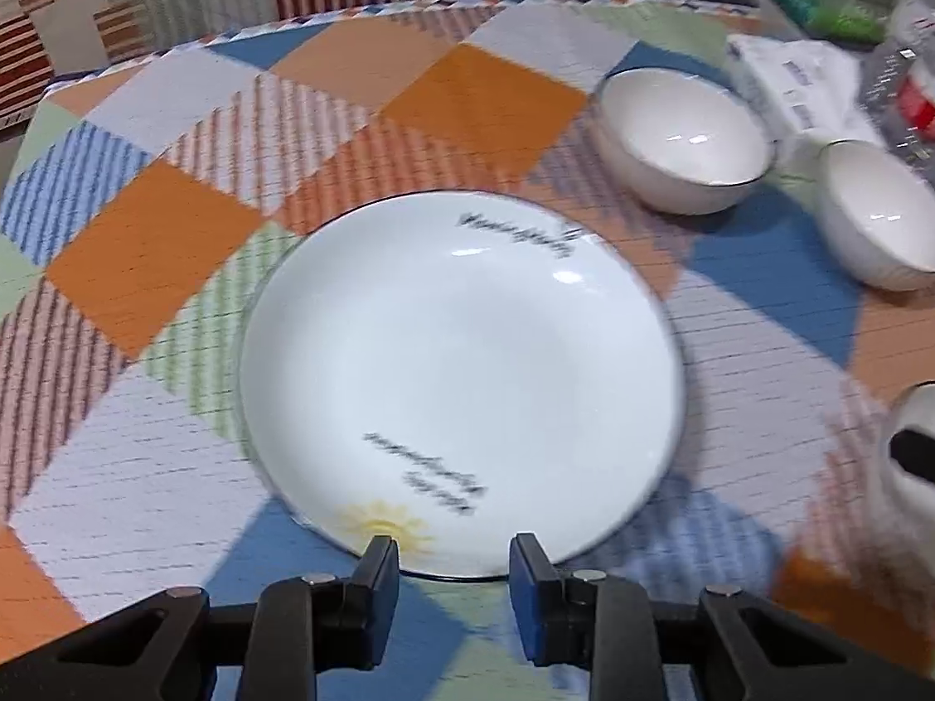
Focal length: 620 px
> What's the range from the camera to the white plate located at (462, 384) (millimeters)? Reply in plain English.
The white plate located at (462, 384) is at a depth of 298 millimeters.
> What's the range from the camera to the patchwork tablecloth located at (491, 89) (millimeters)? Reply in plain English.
The patchwork tablecloth located at (491, 89) is at a depth of 436 millimeters.
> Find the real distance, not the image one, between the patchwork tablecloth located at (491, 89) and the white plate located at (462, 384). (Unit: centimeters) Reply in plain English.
The patchwork tablecloth located at (491, 89) and the white plate located at (462, 384) sit about 27.5 centimeters from each other.
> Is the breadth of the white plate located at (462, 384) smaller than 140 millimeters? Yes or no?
No.
